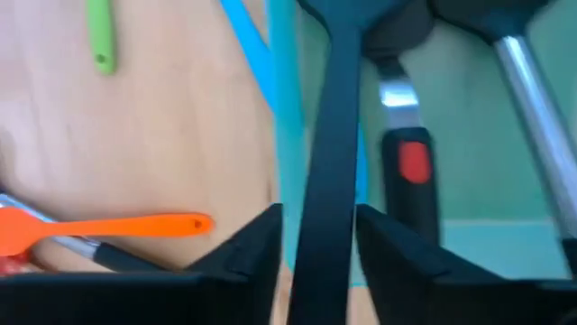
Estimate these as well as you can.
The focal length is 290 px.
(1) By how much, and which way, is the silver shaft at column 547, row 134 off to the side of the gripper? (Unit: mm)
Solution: Should be 120 mm right.
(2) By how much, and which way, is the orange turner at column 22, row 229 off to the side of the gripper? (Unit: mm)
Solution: Should be 230 mm left.
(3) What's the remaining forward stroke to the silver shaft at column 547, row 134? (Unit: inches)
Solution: 1.8 in along the approach axis.
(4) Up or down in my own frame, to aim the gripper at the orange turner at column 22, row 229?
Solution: Move down.
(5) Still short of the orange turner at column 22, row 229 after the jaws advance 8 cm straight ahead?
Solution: yes
